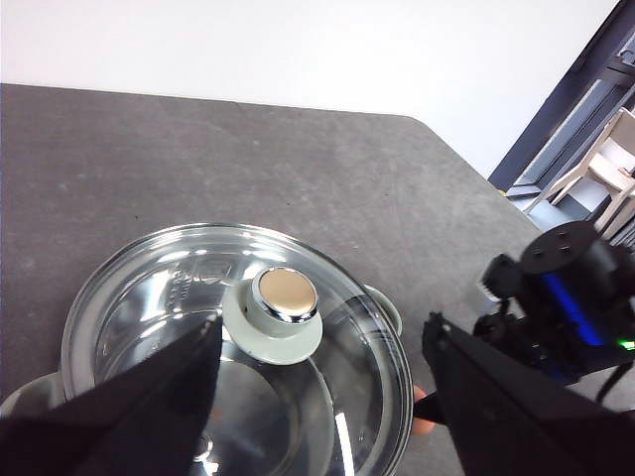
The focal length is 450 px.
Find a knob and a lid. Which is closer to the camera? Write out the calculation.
Knob: pixel (283, 302), depth ≈ 27.6 cm
Lid: pixel (159, 317), depth ≈ 33.9 cm
Depths: 27.6 < 33.9
Answer: knob
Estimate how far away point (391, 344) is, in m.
0.369
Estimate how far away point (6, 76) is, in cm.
62.4
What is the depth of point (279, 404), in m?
0.421
